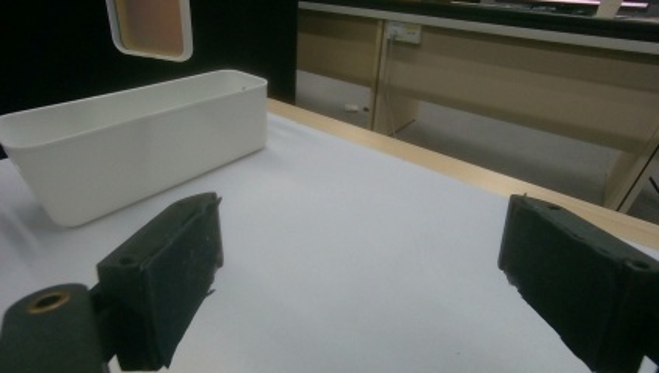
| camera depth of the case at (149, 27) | 0.299 m. |
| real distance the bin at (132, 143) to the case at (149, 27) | 0.112 m. |
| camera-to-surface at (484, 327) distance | 0.254 m. |
